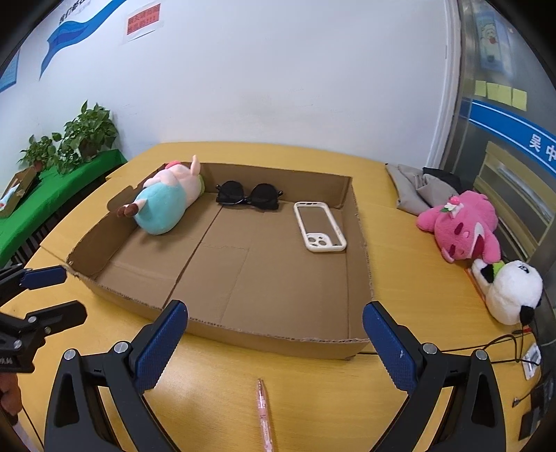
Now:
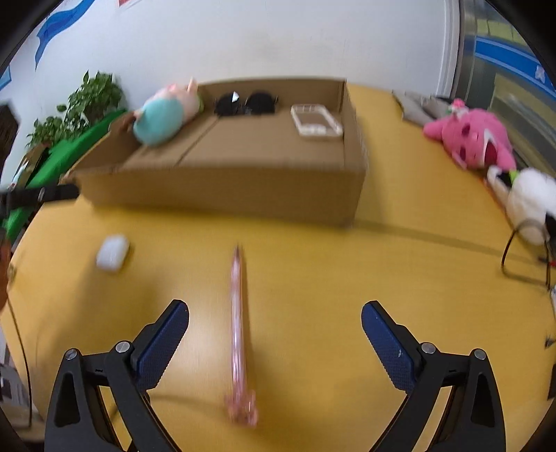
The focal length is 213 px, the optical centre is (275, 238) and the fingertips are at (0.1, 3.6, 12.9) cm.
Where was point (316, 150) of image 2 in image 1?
[320, 267]
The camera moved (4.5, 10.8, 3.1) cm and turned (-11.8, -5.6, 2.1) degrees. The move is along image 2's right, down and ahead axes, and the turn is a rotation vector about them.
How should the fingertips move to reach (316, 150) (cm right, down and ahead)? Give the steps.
Same point in image 1: (320, 267)
Lens distortion: too large to triangulate
Depth by eye ≈ 29.7 cm
Right of the camera ≈ 6.1 cm
Down from the camera ≈ -13.3 cm
From the fingertips = (right, down, depth) - fingertips = (6.1, -13.3, 29.7) - (0.1, 3.6, 12.9) = (6.0, -16.9, 16.8) cm
Between the fingers? no
